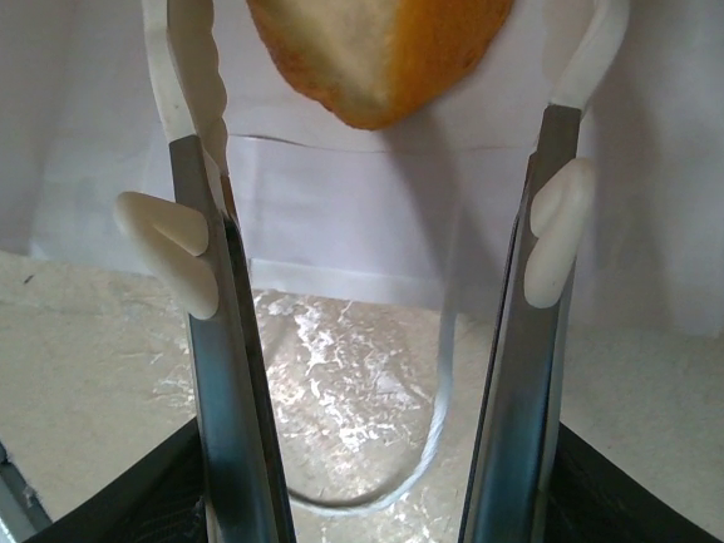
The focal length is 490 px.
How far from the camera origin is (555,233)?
7.8cm

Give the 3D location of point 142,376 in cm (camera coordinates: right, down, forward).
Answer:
(-9.1, 4.4, 20.4)

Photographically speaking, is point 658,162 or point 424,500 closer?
point 658,162

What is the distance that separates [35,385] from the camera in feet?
0.71

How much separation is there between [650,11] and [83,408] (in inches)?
10.37

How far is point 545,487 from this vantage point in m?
0.07

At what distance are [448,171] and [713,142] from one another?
0.278ft

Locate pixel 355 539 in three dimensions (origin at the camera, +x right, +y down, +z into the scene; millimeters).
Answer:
(-2, 102, 187)

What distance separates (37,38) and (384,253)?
0.18m

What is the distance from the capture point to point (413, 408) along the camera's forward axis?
180 millimetres

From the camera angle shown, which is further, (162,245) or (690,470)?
(690,470)

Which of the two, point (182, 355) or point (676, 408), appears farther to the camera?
point (182, 355)

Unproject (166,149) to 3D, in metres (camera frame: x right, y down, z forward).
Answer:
(-0.079, -0.049, 0.197)

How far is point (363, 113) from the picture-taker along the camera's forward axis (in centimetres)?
13.2

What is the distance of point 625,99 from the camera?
0.16 meters

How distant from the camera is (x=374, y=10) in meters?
0.12

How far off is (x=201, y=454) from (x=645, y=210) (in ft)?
0.50

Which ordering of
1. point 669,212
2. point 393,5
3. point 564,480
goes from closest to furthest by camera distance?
1. point 564,480
2. point 393,5
3. point 669,212

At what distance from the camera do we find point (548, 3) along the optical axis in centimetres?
16.3

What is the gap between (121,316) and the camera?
0.20m

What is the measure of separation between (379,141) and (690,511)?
16.4cm

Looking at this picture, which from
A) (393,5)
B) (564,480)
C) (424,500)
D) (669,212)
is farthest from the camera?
(424,500)

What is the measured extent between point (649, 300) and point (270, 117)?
149 millimetres
